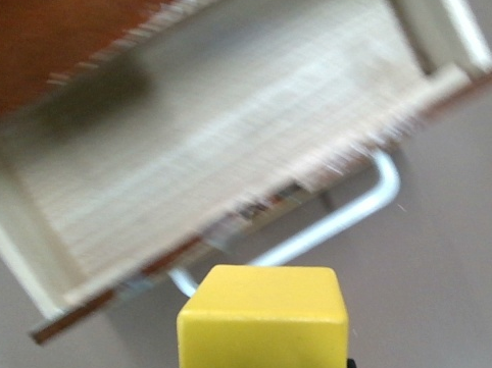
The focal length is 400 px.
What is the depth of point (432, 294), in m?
0.433
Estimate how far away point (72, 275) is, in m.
0.290
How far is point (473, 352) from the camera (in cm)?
44.1
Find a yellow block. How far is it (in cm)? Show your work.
Pixel: (261, 331)
Endpoints: (180, 362), (345, 362)
Size in pixels = 345 − 180 = 165 px
True size ≈ 5.0 cm
Distance from the camera = focal length × true size / size in pixels = 400 × 5.0 / 165 = 12.1 cm
